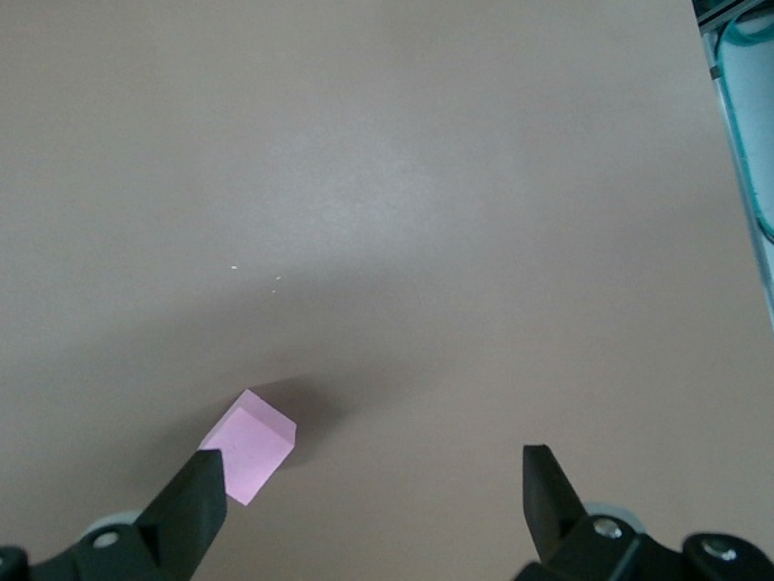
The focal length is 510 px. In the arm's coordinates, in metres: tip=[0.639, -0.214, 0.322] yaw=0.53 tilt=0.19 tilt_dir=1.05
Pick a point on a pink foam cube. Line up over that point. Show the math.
Pink foam cube: at (248, 445)
Going straight down, the gripper lands at: (338, 322)
Gap right in the picture ≈ -0.078 m
Gap up in the picture ≈ -0.091 m
Picture right, in the arm's axes = (cos(yaw), sin(yaw)) = (cos(0.53), sin(0.53)) = (0.863, 0.506)
Picture up, in the arm's axes = (-sin(yaw), cos(yaw)) = (-0.506, 0.863)
Move = gap right × picture right + gap up × picture up = -0.078 × (0.863, 0.506) + (-0.091) × (-0.506, 0.863) = (-0.021, -0.118) m
Target = tip + move = (0.639, -0.214) + (-0.021, -0.118) = (0.618, -0.332) m
Length of the move = √((-0.021)² + (-0.118)²) = 0.120 m
Lined up before moving (within 0.02 m)? 0.120 ≥ 0.02, so no
